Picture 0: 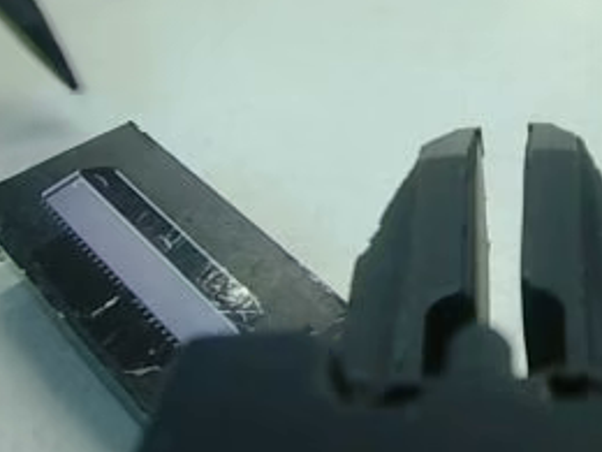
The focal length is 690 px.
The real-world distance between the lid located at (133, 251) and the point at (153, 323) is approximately 3.0 cm.
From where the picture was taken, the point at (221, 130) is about 31.4 cm away.
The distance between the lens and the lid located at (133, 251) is 23.2 cm.
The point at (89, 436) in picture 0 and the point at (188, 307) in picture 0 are 4.4 cm apart.
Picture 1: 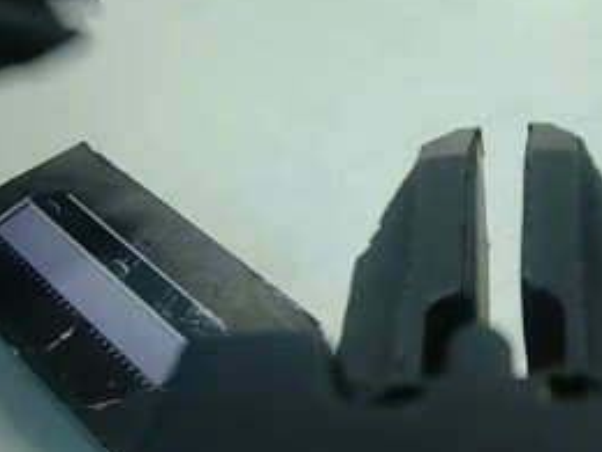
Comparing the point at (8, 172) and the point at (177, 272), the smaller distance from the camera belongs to the point at (177, 272).
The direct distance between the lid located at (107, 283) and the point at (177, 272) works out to 1.9 cm.
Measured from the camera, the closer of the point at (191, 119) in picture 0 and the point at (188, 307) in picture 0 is the point at (188, 307) in picture 0.
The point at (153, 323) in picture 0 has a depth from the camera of 21.1 cm.
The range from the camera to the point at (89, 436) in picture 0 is 21.7 cm.
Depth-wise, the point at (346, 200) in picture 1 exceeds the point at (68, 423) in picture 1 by 4.4 cm.
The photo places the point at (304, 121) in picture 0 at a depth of 31.2 cm.
